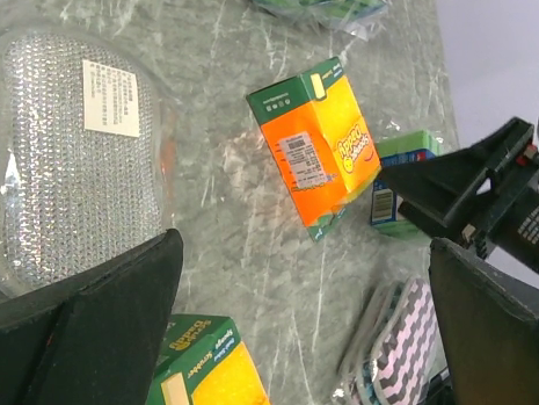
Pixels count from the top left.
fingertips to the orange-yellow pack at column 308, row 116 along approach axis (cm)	22.0
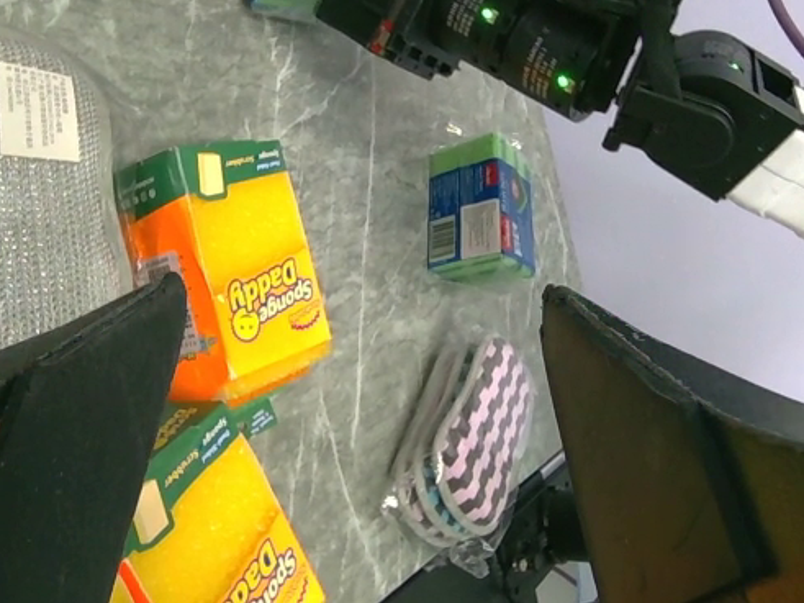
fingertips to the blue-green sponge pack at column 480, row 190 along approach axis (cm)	29.6
